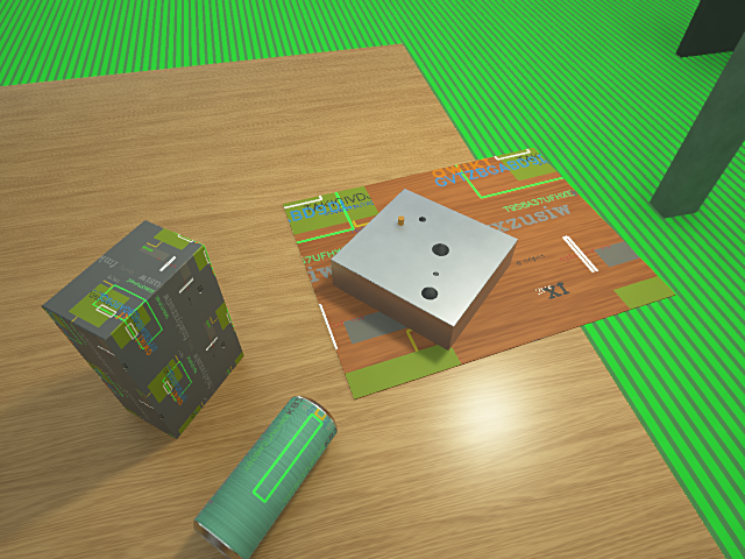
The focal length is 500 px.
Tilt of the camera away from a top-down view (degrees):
41
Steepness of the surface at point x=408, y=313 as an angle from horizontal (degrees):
90
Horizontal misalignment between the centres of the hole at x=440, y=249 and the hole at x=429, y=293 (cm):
7
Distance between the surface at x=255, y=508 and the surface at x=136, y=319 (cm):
17
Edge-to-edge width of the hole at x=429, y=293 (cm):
2
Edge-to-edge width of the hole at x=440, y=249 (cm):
2
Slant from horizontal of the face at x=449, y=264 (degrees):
0
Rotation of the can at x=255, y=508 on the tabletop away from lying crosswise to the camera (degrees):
58
